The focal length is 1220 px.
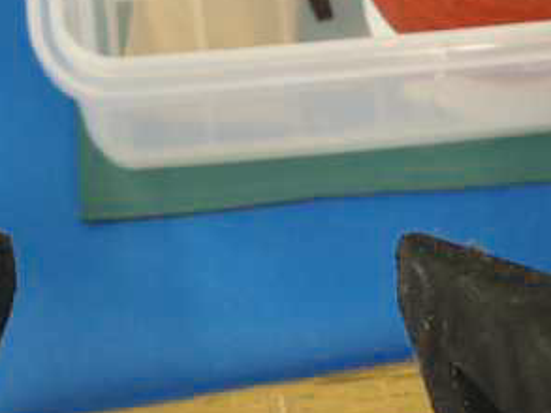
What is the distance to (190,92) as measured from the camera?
0.879 feet

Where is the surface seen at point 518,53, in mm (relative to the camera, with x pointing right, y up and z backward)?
(54, 34, -275)

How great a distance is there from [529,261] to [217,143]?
9.0 centimetres

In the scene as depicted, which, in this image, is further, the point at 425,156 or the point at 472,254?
the point at 425,156

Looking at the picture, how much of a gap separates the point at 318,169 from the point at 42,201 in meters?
0.077

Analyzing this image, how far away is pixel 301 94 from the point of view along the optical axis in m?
0.290

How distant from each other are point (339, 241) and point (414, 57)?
0.076m

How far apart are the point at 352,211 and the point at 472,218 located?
33mm

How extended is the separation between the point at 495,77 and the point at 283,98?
51 mm

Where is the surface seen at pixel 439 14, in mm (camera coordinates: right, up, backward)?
(42, 49, -315)

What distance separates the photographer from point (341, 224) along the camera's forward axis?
33.5cm

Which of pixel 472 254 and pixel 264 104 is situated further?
pixel 264 104

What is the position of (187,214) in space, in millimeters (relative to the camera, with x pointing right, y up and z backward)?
(-24, -2, -335)

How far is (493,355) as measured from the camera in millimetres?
119

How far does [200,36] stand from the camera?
0.352m

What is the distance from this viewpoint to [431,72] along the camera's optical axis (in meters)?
0.278

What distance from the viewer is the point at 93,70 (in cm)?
26.4

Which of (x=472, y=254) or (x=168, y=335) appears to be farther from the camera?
(x=168, y=335)

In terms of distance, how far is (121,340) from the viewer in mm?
323

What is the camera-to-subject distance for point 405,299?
0.508 ft

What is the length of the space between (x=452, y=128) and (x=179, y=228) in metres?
0.078
